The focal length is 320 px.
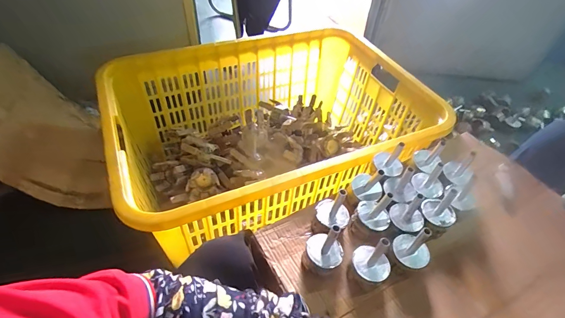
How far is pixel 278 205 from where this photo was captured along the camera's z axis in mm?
722

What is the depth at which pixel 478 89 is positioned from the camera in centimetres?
171.6

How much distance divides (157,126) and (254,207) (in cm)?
49.8

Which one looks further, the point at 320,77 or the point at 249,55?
the point at 320,77

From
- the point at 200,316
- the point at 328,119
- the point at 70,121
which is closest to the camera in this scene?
the point at 200,316

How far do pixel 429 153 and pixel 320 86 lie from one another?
0.614 metres

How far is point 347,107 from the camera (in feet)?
3.840

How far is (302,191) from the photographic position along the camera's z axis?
0.723 meters

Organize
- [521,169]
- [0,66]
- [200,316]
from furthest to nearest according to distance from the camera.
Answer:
[0,66] > [521,169] > [200,316]

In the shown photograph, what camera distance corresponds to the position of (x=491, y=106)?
1401 millimetres

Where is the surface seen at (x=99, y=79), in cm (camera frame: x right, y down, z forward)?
(-43.0, -18.6, 74.7)

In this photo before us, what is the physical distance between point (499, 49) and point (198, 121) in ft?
5.071

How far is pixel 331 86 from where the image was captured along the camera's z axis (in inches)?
47.32

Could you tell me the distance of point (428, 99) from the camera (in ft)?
2.834

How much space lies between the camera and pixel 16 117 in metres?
0.899

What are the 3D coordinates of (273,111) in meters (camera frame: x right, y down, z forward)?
(-0.032, -0.165, 1.097)

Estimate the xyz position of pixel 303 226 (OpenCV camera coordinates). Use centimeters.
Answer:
(4.0, 12.7, 59.3)

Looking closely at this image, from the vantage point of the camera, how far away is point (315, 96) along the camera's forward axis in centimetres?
122.1

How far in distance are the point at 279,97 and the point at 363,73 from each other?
321 mm

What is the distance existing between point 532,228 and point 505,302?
0.617 feet

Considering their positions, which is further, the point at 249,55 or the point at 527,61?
the point at 527,61

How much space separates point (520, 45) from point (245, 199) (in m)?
1.743

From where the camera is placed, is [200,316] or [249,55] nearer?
[200,316]
